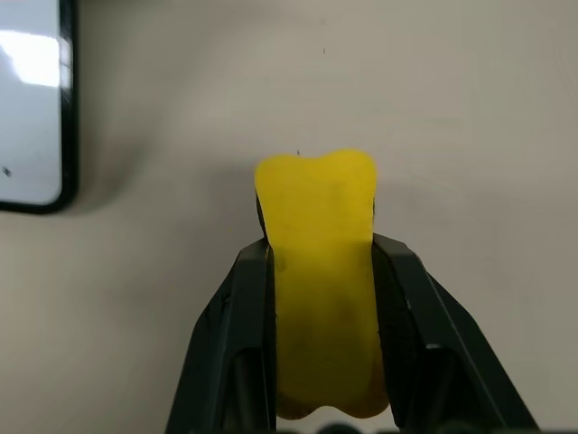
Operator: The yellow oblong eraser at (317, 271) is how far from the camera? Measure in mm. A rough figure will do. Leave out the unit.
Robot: 89
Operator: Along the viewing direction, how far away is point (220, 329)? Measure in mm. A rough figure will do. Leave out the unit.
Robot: 66
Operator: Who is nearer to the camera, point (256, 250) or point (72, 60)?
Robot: point (256, 250)
